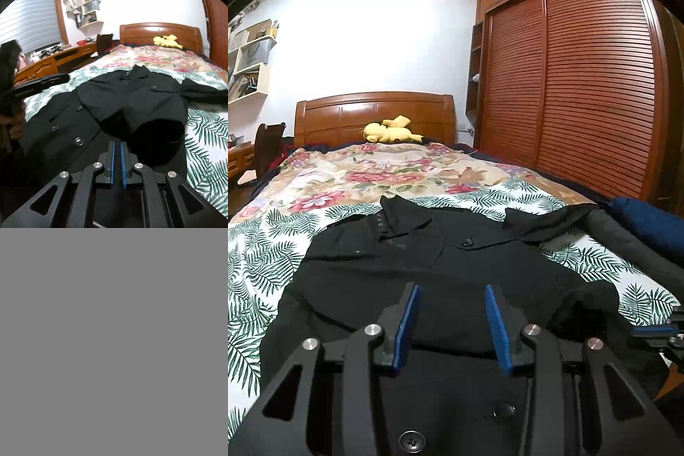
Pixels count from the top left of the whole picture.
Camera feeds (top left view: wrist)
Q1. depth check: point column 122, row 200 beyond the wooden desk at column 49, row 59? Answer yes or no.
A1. No

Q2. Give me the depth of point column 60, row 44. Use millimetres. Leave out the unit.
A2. 1541

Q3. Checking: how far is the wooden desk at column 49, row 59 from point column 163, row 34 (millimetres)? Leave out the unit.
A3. 1764

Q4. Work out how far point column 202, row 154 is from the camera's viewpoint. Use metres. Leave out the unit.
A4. 0.155

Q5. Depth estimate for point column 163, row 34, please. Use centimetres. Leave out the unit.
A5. 127.3

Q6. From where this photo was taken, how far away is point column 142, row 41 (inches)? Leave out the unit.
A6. 59.2

